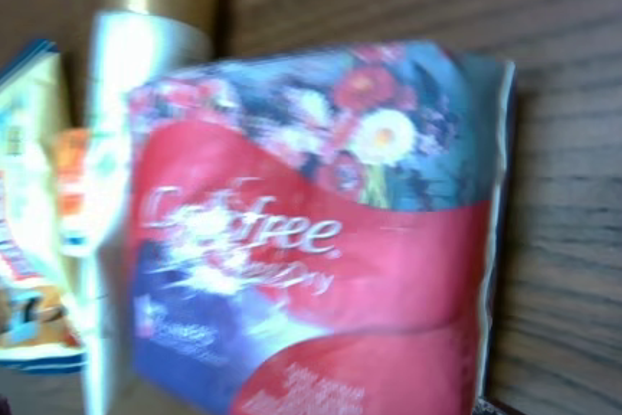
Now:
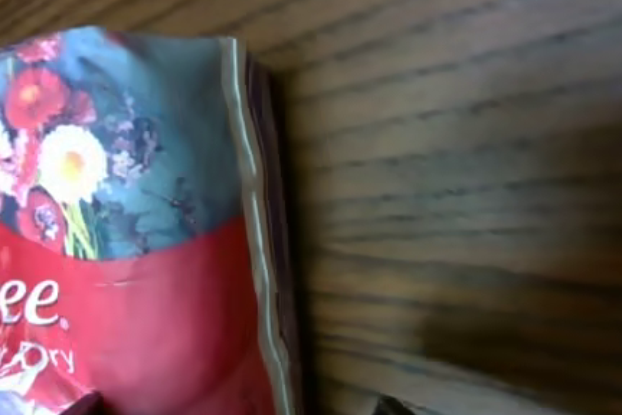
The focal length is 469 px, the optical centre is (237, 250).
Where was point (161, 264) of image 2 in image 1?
[437, 221]
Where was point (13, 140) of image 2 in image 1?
[336, 115]
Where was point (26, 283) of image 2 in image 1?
[311, 220]
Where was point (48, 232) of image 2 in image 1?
[345, 185]
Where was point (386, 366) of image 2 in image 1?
[569, 351]
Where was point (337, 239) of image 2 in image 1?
[544, 239]
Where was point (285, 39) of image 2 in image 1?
[533, 67]
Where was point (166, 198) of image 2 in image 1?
[453, 173]
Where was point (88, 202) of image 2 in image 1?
[391, 166]
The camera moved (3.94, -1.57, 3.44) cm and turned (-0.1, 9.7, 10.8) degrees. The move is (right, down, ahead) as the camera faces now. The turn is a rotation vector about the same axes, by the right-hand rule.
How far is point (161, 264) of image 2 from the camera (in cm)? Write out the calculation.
Match in image 1: (437, 221)
Lens distortion: small
Corrected for the turn = (437, 221) rotated by (0.1, -9.7, -10.8) degrees = (341, 194)
Shift in x = 341 - 161 = 180 px
Pixels from centre = 341 - 237 = 104 px
Depth = (focal length * move right - pixels from centre * move ahead) / shift = (469 * 3.94 - 104 * 3.44) / 180 = (1847.86 - 357.76) / 180 = 1490.1 / 180 = 8.3 cm
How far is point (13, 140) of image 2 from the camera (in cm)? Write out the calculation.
Match in image 1: (336, 115)
Lens distortion: small
Corrected for the turn = (336, 115) rotated by (0.1, -9.7, -10.8) degrees = (229, 108)
Shift in x = 229 - 13 = 216 px
Pixels from centre = 229 - 237 = -8 px
Depth = (focal length * move right - pixels from centre * move ahead) / shift = (469 * 3.94 - (-8) * 3.44) / 216 = (1847.86 - (-27.52)) / 216 = 1875.38 / 216 = 8.7 cm
